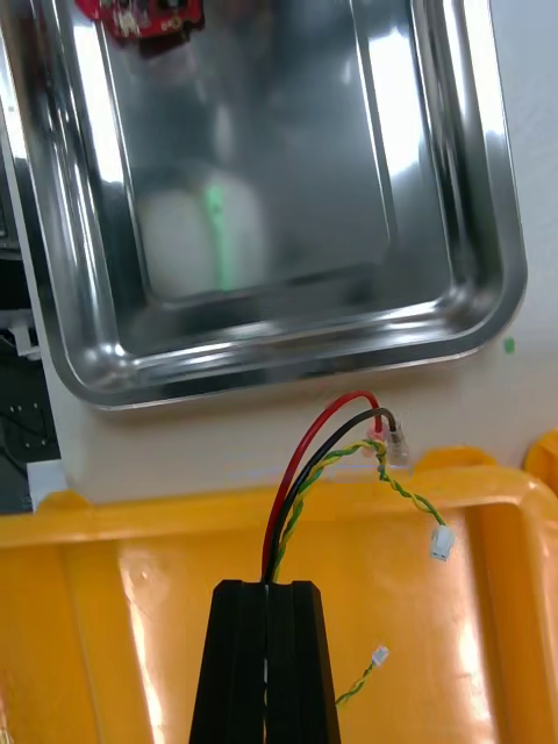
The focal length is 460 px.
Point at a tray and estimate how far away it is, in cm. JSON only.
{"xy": [488, 291], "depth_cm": 22.9}
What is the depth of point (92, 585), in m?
0.307
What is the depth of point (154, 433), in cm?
29.2
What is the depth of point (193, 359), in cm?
28.1
